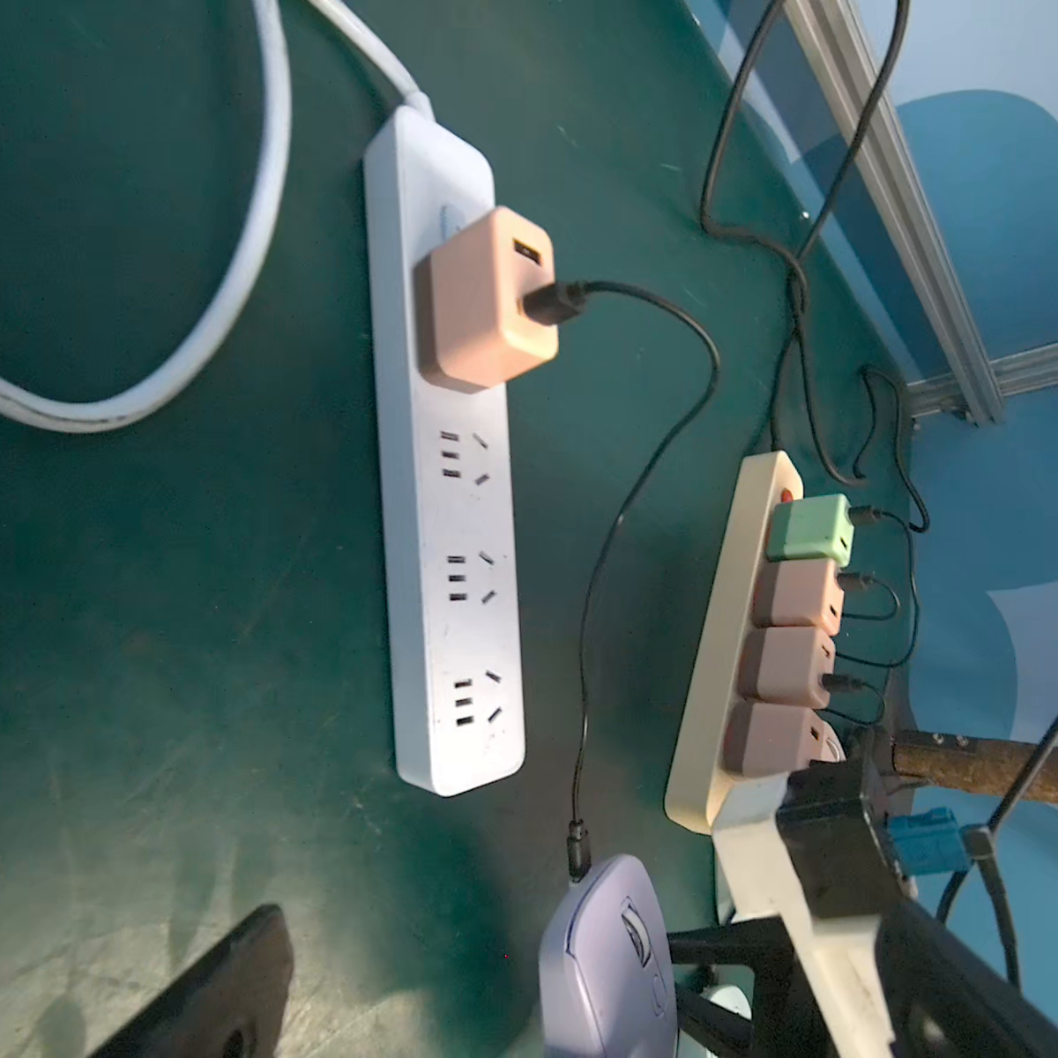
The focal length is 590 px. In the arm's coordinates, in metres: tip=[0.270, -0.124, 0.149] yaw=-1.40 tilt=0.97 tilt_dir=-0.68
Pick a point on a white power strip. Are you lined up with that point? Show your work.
White power strip: pixel (455, 651)
Spot straight below the gripper: (264, 781)
Error right in the image ≈ 0.051 m
Error up in the image ≈ 0.037 m
Image right, in the arm's axes = (cos(yaw), sin(yaw)) = (cos(-1.40), sin(-1.40)) = (0.170, -0.985)
Image up, in the arm's axes = (-sin(yaw), cos(yaw)) = (0.985, 0.170)
Move = error right × image right + error up × image up = 0.051 × (0.170, -0.985) + 0.037 × (0.985, 0.170) = (0.045, -0.044) m
New position = tip + move = (0.270, -0.124) + (0.045, -0.044) = (0.315, -0.168) m
Length of the move = √(0.045² + (-0.044)²) = 0.063 m
Lined up (within 0.02 m)? 0.063 ≥ 0.02, so no
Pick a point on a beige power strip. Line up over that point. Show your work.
Beige power strip: pixel (766, 482)
Spot straight below the gripper: (264, 781)
Error right in the image ≈ 0.299 m
Error up in the image ≈ 0.138 m
Image right, in the arm's axes = (cos(yaw), sin(yaw)) = (cos(-1.40), sin(-1.40)) = (0.170, -0.985)
Image up, in the arm's axes = (-sin(yaw), cos(yaw)) = (0.985, 0.170)
Move = error right × image right + error up × image up = 0.299 × (0.170, -0.985) + 0.138 × (0.985, 0.170) = (0.187, -0.271) m
New position = tip + move = (0.270, -0.124) + (0.187, -0.271) = (0.457, -0.395) m
Length of the move = √(0.187² + (-0.271)²) = 0.329 m
Already lined up (within 0.02 m)? 0.329 ≥ 0.02, so no
